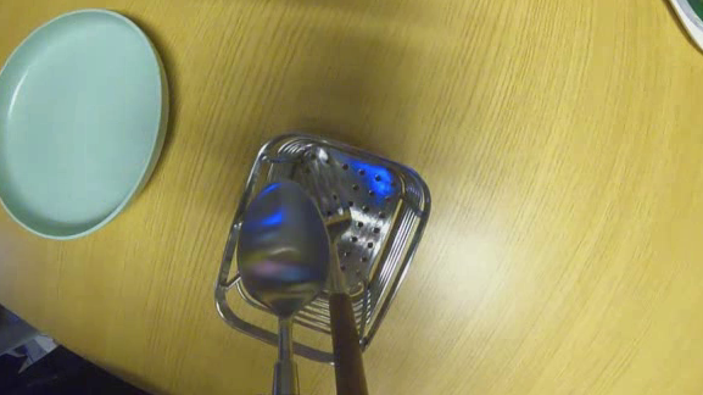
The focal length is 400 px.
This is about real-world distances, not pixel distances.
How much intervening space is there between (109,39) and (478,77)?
0.272m

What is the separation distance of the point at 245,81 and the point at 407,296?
0.653ft

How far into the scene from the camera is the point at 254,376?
0.266 meters

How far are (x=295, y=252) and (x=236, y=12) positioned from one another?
0.220 meters

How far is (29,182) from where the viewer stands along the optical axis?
26.1cm

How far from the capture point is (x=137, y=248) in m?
0.267

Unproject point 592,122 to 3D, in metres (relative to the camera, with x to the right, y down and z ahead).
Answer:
(0.172, -0.066, 0.242)

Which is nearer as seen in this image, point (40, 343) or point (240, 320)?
point (240, 320)

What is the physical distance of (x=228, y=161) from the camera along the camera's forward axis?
0.260 m

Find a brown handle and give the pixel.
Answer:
(349,355)

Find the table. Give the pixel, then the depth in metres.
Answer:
(548, 159), 0.246 metres

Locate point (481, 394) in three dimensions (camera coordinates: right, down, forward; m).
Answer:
(0.105, 0.163, 0.255)

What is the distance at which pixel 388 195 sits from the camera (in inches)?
9.65

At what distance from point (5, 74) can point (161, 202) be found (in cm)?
20.6

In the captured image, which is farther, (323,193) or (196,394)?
(196,394)

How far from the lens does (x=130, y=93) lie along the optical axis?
255mm

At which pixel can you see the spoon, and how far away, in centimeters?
(283, 252), 14.0 centimeters

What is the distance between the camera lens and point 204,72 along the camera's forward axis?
258mm

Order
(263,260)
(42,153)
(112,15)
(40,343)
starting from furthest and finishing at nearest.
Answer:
(40,343)
(42,153)
(112,15)
(263,260)

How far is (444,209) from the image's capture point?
0.252m

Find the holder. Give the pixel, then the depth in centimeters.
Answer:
[385,213], 24.7 centimeters
